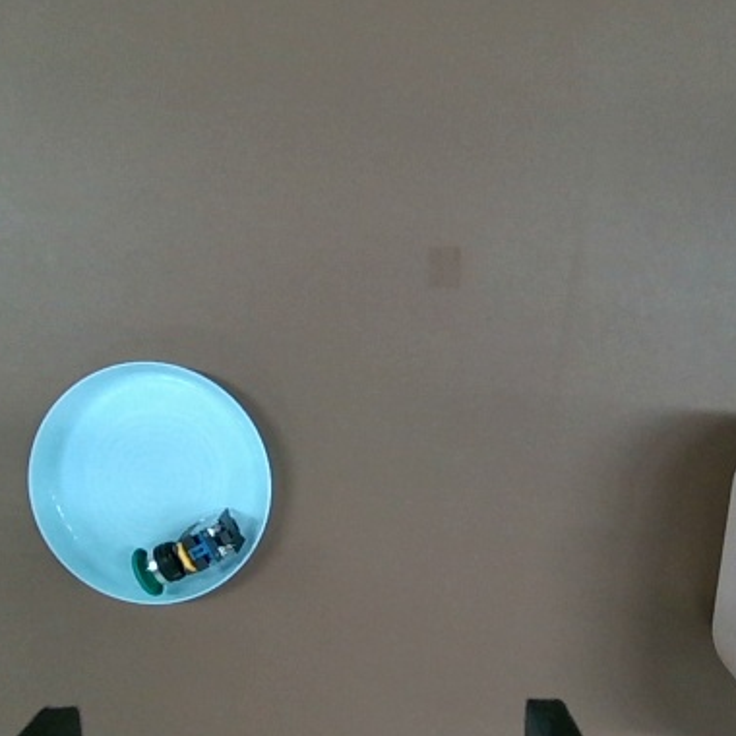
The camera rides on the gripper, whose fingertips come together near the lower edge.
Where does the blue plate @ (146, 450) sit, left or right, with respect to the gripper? That's left.
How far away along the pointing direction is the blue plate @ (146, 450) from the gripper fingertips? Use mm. About 414 millimetres, forward only.
